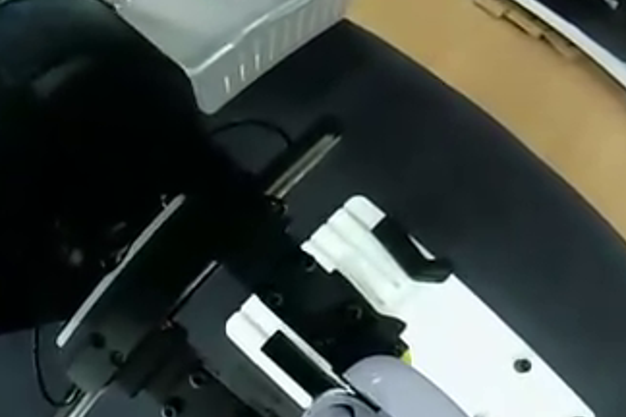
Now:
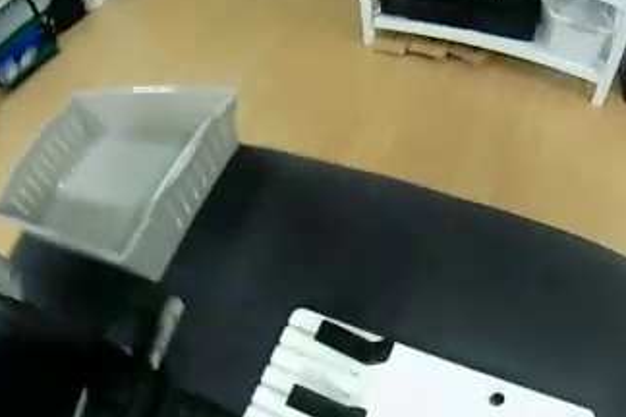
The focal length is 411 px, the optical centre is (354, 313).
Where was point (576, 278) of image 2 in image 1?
[621, 287]
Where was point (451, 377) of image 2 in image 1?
[489, 325]
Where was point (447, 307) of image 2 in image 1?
[503, 258]
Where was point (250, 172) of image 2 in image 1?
[345, 49]
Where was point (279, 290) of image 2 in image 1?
[343, 171]
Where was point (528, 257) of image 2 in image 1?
[588, 247]
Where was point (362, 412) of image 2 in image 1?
[400, 324]
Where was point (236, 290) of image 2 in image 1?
hidden
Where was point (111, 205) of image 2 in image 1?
[186, 26]
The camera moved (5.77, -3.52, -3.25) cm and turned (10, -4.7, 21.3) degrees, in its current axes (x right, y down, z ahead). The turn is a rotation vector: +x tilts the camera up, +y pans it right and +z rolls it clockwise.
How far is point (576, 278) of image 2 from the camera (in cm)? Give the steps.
Match in image 1: (621, 287)
Lens distortion: too large to triangulate
Depth: about 37.4 cm
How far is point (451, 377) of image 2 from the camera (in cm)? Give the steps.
Match in image 1: (489, 325)
Lens distortion: small
Corrected for the turn = (489, 325) rotated by (-10, 4.7, -21.3) degrees = (537, 339)
Shift in x = 537 - 451 = 86 px
Pixels from centre = 537 - 354 = 183 px
Depth = (focal length * move right - pixels from centre * move ahead) / shift = (411 * 5.77 - 183 * (-3.25)) / 86 = (2371.47 - (-594.75)) / 86 = 2966.22 / 86 = 34.5 cm
